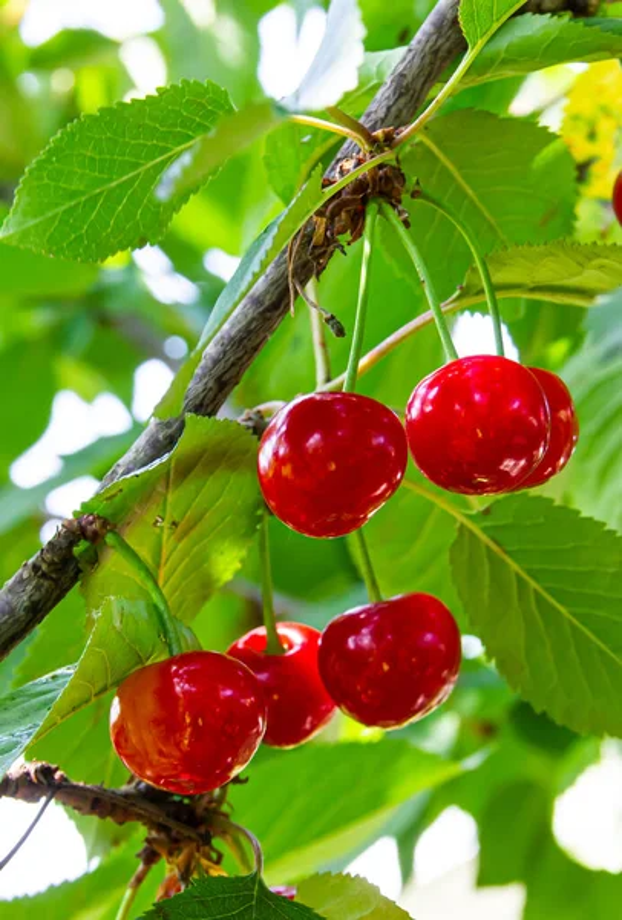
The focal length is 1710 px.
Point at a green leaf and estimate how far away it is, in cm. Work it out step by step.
Position in the image: (247, 281)
Opposite edges: (158, 416), (320, 167)
Span in pixels = sqrt((320 - 158)^2 + (416 - 167)^2) = 297 px
Physical span: about 4.4 cm
Distance = focal length * physical span / span in pixels = 1710 * 4.4 / 297 = 25.3 cm
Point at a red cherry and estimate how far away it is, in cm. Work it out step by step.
Position in the image: (189, 721)
Opposite edges: (114, 744), (262, 699)
Span in pixels = sqrt((262 - 114)^2 + (744 - 699)^2) = 155 px
Physical span: about 2.3 cm
Distance = focal length * physical span / span in pixels = 1710 * 2.3 / 155 = 25.4 cm
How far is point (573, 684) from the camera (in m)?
0.317
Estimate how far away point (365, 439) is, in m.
0.252
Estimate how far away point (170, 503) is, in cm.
28.2
